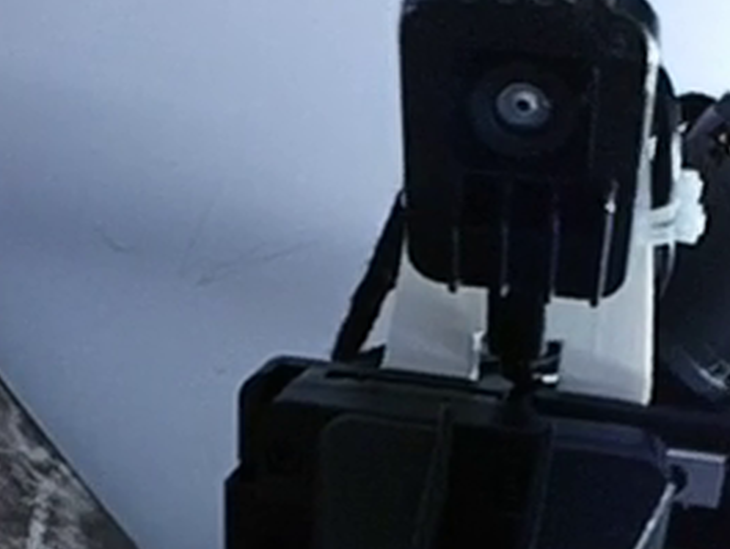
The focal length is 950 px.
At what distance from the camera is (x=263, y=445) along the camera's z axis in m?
0.166

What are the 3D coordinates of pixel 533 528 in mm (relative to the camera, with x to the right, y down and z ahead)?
(25, 37, 135)

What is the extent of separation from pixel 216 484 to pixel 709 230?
55.4 centimetres

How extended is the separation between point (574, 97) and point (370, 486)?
65 mm

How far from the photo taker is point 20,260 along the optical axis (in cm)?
64.8

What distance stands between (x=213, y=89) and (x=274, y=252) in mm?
121

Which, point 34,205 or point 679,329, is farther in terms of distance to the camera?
point 34,205

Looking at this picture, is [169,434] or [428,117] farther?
[169,434]

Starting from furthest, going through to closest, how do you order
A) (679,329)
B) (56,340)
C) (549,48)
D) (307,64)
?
(56,340) → (307,64) → (679,329) → (549,48)

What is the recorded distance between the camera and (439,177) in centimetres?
14.5

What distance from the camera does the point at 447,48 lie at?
13.2 centimetres

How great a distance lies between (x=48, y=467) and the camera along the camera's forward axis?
23.23 inches

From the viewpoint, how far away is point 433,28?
5.16 inches

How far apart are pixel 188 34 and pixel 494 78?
20.41 inches

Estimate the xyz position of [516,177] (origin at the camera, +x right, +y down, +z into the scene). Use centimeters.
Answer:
(2.3, -1.5, 14.2)

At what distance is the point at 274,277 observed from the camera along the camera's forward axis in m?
0.664

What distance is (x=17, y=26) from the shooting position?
1.987 feet

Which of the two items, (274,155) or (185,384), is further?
(185,384)

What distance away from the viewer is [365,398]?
0.543ft

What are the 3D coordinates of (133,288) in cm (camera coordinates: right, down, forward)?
(-16.4, 0.8, 66.0)

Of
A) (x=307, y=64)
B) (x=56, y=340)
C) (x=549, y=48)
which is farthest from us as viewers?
(x=56, y=340)

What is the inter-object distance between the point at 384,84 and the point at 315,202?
94 mm

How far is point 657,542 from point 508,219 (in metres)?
0.056
